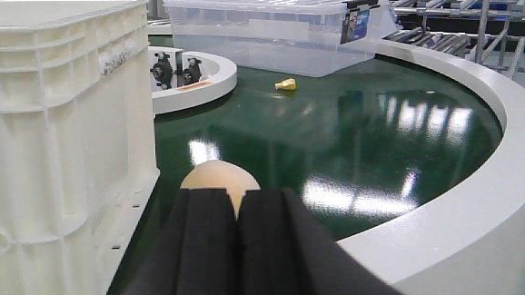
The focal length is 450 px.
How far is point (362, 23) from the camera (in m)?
1.17
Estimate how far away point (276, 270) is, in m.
0.09
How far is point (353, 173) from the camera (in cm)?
57.4
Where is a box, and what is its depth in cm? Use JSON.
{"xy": [300, 34], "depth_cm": 110.5}
